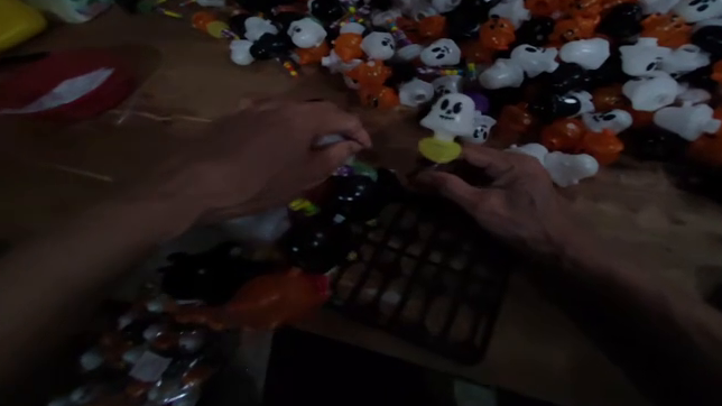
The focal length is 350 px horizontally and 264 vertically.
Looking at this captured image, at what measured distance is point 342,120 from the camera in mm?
219

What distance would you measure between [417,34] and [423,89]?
0.283 ft

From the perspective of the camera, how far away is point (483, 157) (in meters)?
0.244

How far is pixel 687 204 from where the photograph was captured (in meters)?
0.272

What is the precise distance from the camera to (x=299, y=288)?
0.220 meters

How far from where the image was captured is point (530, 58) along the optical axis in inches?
10.63

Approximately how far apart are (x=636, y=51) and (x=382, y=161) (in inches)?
10.88

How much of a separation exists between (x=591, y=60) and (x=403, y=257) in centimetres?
28.4

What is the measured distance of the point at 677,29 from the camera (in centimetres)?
22.9

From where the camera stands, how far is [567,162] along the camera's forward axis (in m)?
0.269

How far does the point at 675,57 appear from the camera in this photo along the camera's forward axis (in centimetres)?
24.4

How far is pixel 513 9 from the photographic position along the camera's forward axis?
28.4 cm

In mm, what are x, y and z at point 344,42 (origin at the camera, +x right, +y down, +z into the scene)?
(-22, -235, 357)

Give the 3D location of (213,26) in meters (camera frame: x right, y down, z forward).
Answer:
(-0.212, -0.324, 0.463)

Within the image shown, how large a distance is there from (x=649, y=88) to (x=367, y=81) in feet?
0.860

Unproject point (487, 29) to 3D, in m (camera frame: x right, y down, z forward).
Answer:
(0.122, -0.220, 0.288)

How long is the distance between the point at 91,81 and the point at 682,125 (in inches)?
25.23
